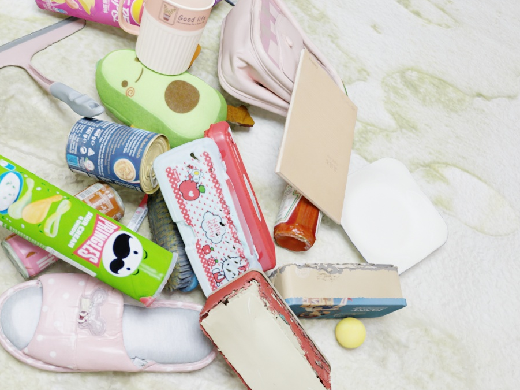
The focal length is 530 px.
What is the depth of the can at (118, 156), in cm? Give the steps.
Edges: (75, 123), (168, 150)
True span across the view ≈ 12.1 cm
Span in pixels = √((168 - 75)² + (150 - 123)²) = 97 px
Depth = focal length × true span / span in pixels = 530 × 12.1 / 97 = 66.1 cm
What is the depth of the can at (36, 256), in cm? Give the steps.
Edges: (12, 262), (117, 192)
True span across the view ≈ 15.7 cm
Span in pixels = √((117 - 12)² + (262 - 192)²) = 126 px
Depth = focal length × true span / span in pixels = 530 × 15.7 / 126 = 66.0 cm
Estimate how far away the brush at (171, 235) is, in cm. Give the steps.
Edges: (149, 194), (185, 292)
True span across the view ≈ 13.7 cm
Span in pixels = √((185 - 149)² + (292 - 194)²) = 104 px
Depth = focal length × true span / span in pixels = 530 × 13.7 / 104 = 69.8 cm
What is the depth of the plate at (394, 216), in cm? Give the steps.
Edges: (355, 171), (421, 261)
True span across the view ≈ 16.9 cm
Span in pixels = √((421 - 355)² + (261 - 171)²) = 112 px
Depth = focal length × true span / span in pixels = 530 × 16.9 / 112 = 80.0 cm
